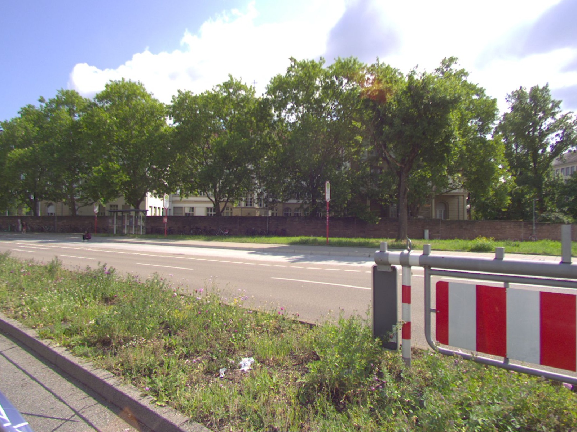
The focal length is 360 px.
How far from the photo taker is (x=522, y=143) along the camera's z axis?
58587 mm

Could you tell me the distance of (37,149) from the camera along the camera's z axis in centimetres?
4017

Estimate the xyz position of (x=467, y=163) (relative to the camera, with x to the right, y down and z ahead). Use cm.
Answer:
(1693, -482, 3464)

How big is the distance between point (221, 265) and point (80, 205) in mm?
54287

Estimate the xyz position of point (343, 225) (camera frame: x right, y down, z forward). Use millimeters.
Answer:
(6011, 1014, 39627)

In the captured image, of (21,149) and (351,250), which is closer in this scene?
(351,250)

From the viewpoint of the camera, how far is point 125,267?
10.9 m

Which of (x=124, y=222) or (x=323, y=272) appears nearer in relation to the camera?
(x=323, y=272)

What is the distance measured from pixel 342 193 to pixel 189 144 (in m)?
16.2

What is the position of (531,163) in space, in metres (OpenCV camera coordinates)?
(37.37, -7.88, 56.60)

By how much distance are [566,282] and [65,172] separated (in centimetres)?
4386

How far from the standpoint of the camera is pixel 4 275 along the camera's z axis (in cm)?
748

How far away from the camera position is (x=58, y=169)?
3819 cm

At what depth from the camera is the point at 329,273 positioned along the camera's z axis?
1000 cm

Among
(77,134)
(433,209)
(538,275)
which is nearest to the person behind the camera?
(538,275)

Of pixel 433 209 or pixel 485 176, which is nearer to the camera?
pixel 485 176

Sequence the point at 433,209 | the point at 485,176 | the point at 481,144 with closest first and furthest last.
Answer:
the point at 481,144, the point at 485,176, the point at 433,209

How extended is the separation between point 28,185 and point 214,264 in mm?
42022

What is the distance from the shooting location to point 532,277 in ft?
30.9

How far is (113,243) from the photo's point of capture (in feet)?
89.8

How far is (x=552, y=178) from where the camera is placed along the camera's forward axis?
5396 cm

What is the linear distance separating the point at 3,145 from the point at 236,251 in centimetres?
3753

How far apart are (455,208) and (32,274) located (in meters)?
54.4
